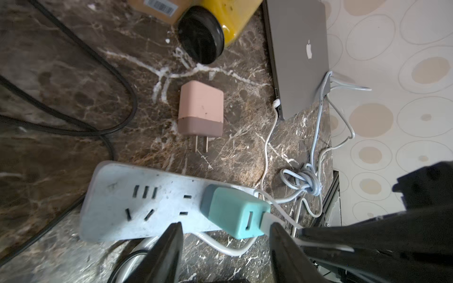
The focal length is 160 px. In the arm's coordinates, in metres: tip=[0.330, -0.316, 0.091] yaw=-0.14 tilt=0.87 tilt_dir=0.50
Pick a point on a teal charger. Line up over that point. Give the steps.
Teal charger: pixel (233, 209)
Spot straight below the gripper: (183, 207)
Offset right in the image ≈ 0.019 m
Offset up in the image ≈ 0.004 m
Image right, in the arm's axes = (cos(yaw), sin(yaw)) = (cos(-0.14), sin(-0.14)) = (0.990, -0.140)
Image up, in the arm's axes = (-sin(yaw), cos(yaw)) = (0.140, 0.990)
Move = offset right × image right + offset up × image up = 0.019 × (0.990, -0.140) + 0.004 × (0.140, 0.990) = (0.019, 0.001) m
Target = tip + move = (0.330, -0.316) + (0.019, 0.001) = (0.349, -0.315) m
Length of the move = √(0.019² + 0.001²) = 0.019 m
Already lined up (within 0.02 m)? 0.019 < 0.02, so yes
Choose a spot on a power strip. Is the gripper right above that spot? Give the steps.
Power strip: pixel (137, 198)
Spot straight below the gripper: (183, 207)
Offset right in the image ≈ -0.035 m
Offset up in the image ≈ 0.014 m
Image right, in the arm's axes = (cos(yaw), sin(yaw)) = (cos(-0.14), sin(-0.14)) = (0.990, -0.140)
Image up, in the arm's axes = (-sin(yaw), cos(yaw)) = (0.140, 0.990)
Move = offset right × image right + offset up × image up = -0.035 × (0.990, -0.140) + 0.014 × (0.140, 0.990) = (-0.033, 0.019) m
Target = tip + move = (0.330, -0.316) + (-0.033, 0.019) = (0.297, -0.297) m
Length of the move = √((-0.033)² + 0.019²) = 0.038 m
Lined up (within 0.02 m)? 0.038 ≥ 0.02, so no
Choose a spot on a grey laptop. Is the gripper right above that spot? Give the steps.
Grey laptop: pixel (295, 19)
Spot straight below the gripper: (183, 207)
Offset right in the image ≈ 0.243 m
Offset up in the image ≈ 0.271 m
Image right, in the arm's axes = (cos(yaw), sin(yaw)) = (cos(-0.14), sin(-0.14)) = (0.990, -0.140)
Image up, in the arm's axes = (-sin(yaw), cos(yaw)) = (0.140, 0.990)
Move = offset right × image right + offset up × image up = 0.243 × (0.990, -0.140) + 0.271 × (0.140, 0.990) = (0.279, 0.234) m
Target = tip + move = (0.330, -0.316) + (0.279, 0.234) = (0.609, -0.082) m
Length of the move = √(0.279² + 0.234²) = 0.364 m
Lined up (within 0.02 m)? 0.364 ≥ 0.02, so no
